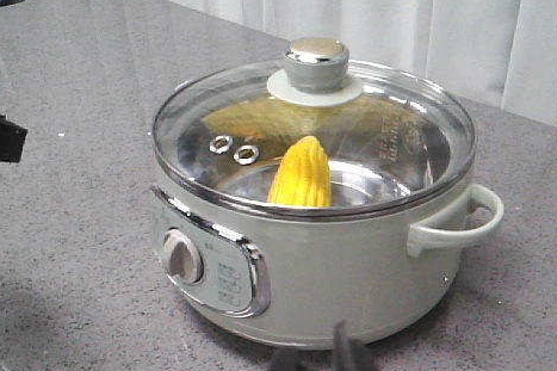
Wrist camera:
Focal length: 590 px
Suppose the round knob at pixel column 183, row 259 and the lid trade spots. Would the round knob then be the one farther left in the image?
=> no
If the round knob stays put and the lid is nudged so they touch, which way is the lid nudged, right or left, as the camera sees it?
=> left
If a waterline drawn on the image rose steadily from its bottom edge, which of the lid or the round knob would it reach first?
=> the round knob
